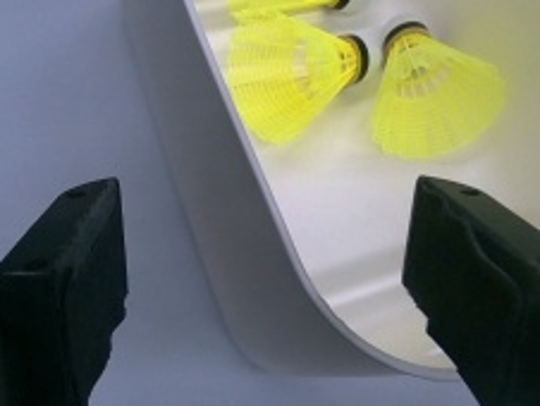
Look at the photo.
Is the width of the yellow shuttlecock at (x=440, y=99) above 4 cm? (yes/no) yes
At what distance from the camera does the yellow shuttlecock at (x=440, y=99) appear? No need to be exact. around 27 cm
